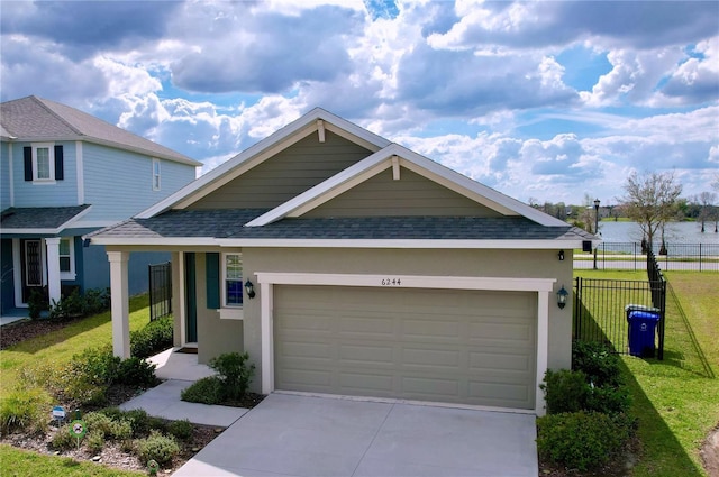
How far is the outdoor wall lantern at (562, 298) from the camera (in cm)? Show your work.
Opposite edges: (562, 285), (562, 309)
Actual span ≈ 38.2 cm
Apparent span = 309 - 285 = 24 px
Focal length ≈ 560 px
Depth = focal length * actual span / apparent span = 560 * 38.2 / 24 = 891.3 cm
